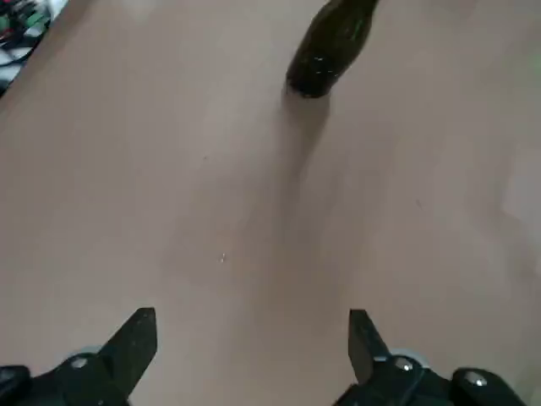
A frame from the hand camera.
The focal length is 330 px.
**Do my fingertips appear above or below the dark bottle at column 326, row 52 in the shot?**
The fingertips appear below the dark bottle at column 326, row 52 in the shot.

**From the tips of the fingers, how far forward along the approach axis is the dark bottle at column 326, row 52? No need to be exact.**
35 cm in the pointing direction.

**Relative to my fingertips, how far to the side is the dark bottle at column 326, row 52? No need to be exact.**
My estimate is 8 cm to the right.

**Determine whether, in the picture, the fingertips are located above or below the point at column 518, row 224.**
The fingertips appear below the point at column 518, row 224 in the picture.

